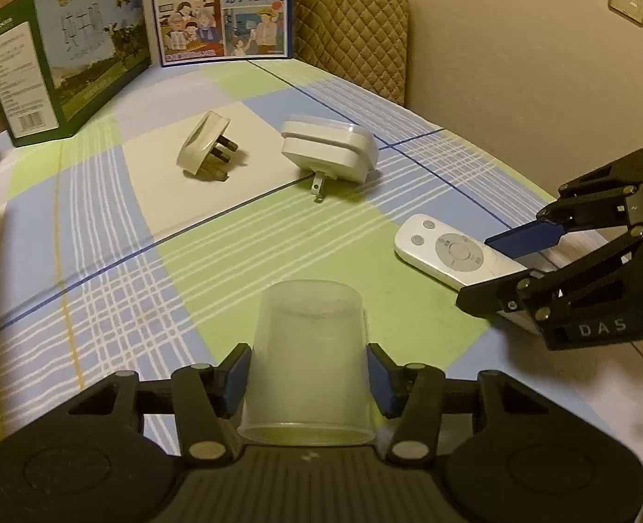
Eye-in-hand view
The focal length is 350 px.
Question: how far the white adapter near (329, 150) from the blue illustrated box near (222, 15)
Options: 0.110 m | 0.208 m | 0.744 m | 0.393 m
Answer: 0.393 m

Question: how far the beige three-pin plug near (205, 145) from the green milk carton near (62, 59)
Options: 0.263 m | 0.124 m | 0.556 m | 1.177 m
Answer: 0.263 m

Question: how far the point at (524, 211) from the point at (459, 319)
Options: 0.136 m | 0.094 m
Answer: 0.136 m

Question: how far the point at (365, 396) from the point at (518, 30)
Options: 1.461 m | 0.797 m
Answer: 0.797 m

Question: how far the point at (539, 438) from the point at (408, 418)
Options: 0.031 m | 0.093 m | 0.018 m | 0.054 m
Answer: 0.031 m

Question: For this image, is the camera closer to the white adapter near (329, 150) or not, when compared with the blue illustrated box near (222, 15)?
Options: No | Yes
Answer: Yes

